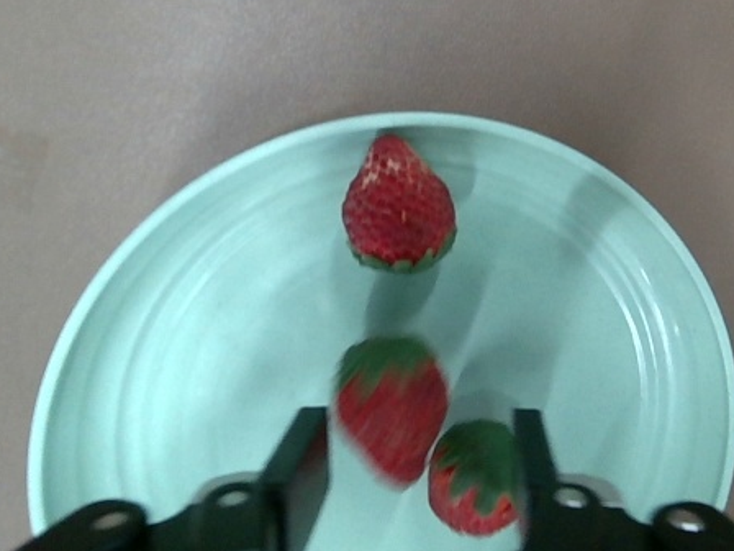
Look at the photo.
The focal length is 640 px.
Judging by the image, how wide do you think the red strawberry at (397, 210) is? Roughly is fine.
3 cm
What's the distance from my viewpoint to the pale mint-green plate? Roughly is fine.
20 cm
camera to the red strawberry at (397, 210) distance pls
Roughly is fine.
16 cm
